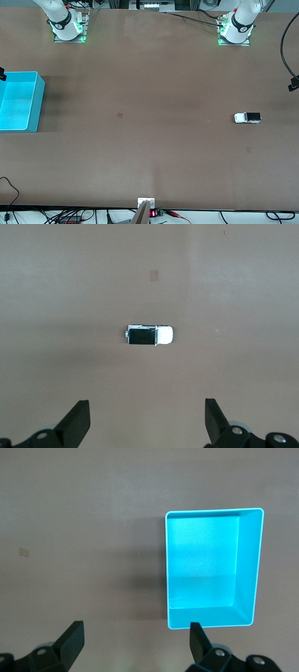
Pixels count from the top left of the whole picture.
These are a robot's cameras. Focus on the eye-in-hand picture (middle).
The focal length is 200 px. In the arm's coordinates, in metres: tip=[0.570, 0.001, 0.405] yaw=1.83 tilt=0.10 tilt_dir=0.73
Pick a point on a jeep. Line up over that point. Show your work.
Jeep: at (149, 335)
Spot straight below the gripper: (150, 327)
Offset right in the image ≈ -0.002 m
Offset up in the image ≈ -0.020 m
Image right, in the arm's axes = (cos(yaw), sin(yaw)) = (cos(1.83), sin(1.83)) = (-0.256, 0.967)
Image up, in the arm's axes = (-sin(yaw), cos(yaw)) = (-0.967, -0.256)
Move = offset right × image right + offset up × image up = -0.002 × (-0.256, 0.967) + (-0.020) × (-0.967, -0.256) = (0.020, 0.003) m
Goal = tip + move = (0.570, 0.001) + (0.020, 0.003) = (0.590, 0.004) m
Length of the move = √(0.020² + 0.003²) = 0.02022 m
Lined up already (within 0.02 m)? 0.02022 ≥ 0.02, so no
